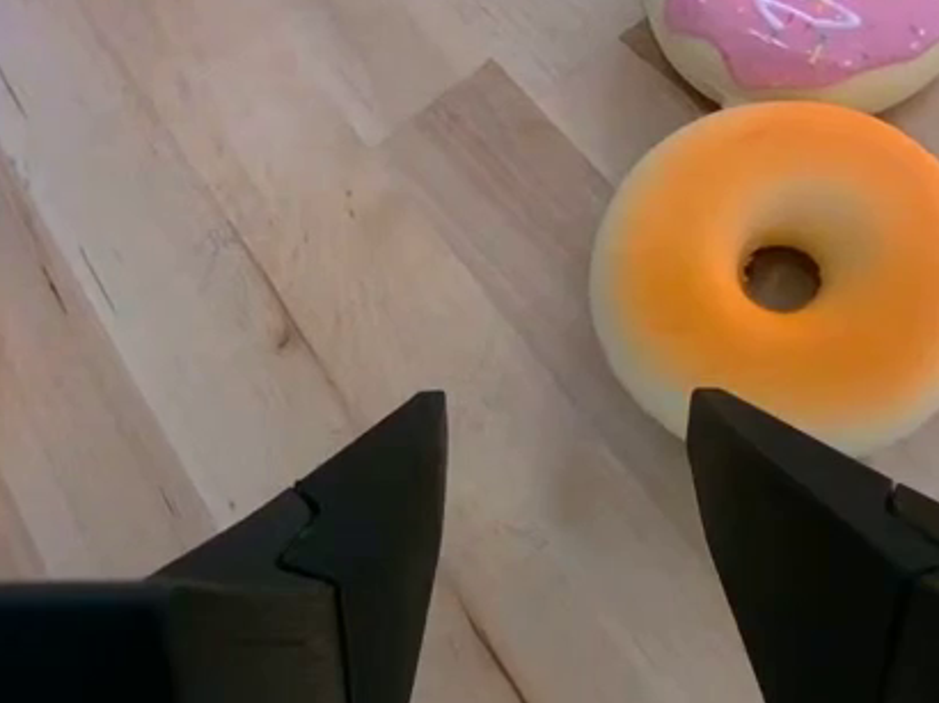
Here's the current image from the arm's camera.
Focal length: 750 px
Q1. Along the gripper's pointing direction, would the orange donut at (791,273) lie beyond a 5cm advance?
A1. Yes.

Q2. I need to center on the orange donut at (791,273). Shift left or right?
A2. right

